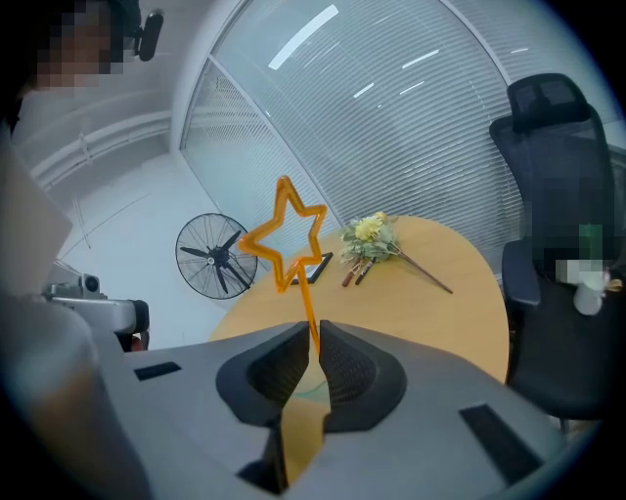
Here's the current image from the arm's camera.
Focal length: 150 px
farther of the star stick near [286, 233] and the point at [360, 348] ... the star stick near [286, 233]
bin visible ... no
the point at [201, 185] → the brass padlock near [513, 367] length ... not in this picture
